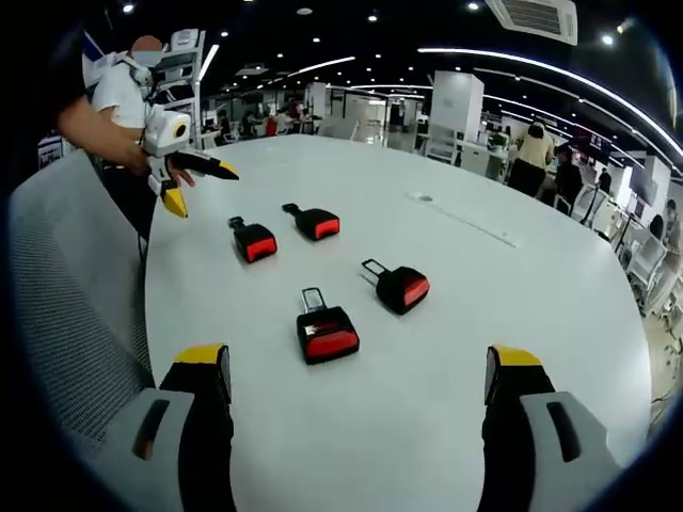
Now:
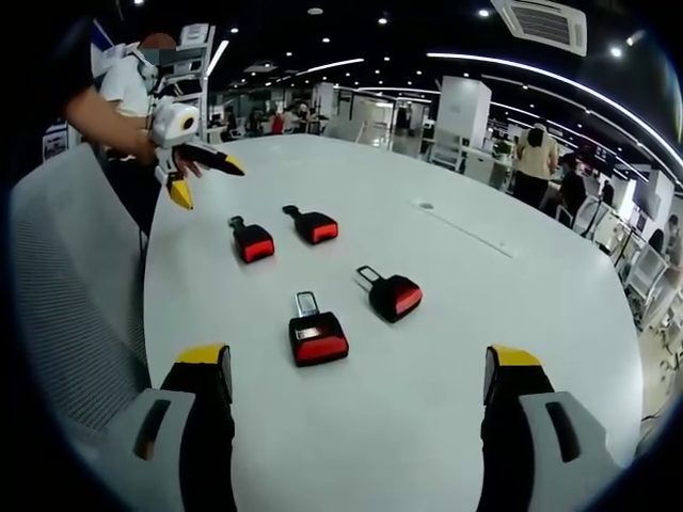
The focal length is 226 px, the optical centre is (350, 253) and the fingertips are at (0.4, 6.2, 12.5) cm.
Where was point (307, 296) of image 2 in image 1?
[313, 291]
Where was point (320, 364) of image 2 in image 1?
[330, 360]
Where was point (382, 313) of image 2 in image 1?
[390, 305]
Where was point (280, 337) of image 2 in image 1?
[288, 334]
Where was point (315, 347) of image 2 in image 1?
[325, 343]
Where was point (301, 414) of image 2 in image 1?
[312, 411]
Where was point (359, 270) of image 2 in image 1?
[364, 264]
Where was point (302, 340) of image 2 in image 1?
[311, 336]
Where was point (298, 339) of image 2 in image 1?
[307, 336]
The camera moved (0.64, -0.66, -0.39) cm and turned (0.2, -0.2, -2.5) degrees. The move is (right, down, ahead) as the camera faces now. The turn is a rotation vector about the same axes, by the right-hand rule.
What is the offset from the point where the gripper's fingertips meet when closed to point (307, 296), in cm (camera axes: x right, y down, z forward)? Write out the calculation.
Same point in image 1: (313, 291)
Lens distortion: small
Without the rotation = (313, 291) rotated by (-0.2, 0.2, 2.5) degrees = (312, 290)
Parallax in y = 290 − 296 = -6 px, too small to triangulate
Depth by eye ≈ 25.7 cm
Right of the camera = (x − centre x) × depth ÷ focal length = (307 − 350) × 25.7 ÷ 226 = -4.9 cm
Down from the camera = (y − centre y) × depth ÷ focal length = (296 − 253) × 25.7 ÷ 226 = 4.9 cm
From the fingertips = (right, down, depth) − fingertips = (-4.9, 4.9, 25.7) − (0.4, 6.2, 12.5) = (-5.3, -1.3, 13.2) cm
Between the fingers? no
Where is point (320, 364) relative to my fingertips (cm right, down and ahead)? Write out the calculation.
Same point in image 1: (330, 360)
Lens distortion: small
Without the rotation = (330, 360) rotated by (-0.2, 0.2, 2.5) degrees = (326, 360)
Parallax in x = 326 − 320 = 6 px, too small to triangulate
Depth by eye ≈ 19.6 cm
Right of the camera ≈ -2.8 cm
Down from the camera ≈ 10.6 cm
From the fingertips = (right, down, depth) − fingertips = (-2.8, 10.6, 19.6) − (0.4, 6.2, 12.5) = (-3.2, 4.4, 7.1) cm
Between the fingers? no
